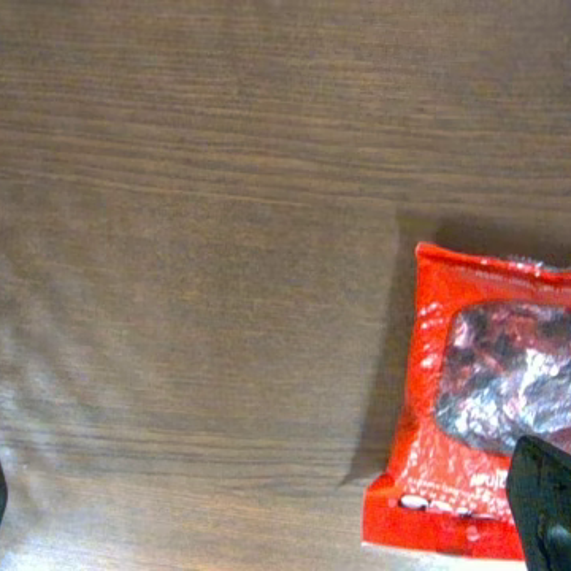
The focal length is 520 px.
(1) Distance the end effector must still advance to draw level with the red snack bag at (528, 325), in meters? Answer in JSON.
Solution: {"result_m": 0.139}
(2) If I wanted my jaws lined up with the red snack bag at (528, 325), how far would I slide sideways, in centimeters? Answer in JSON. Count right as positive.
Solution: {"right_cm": 12.7}
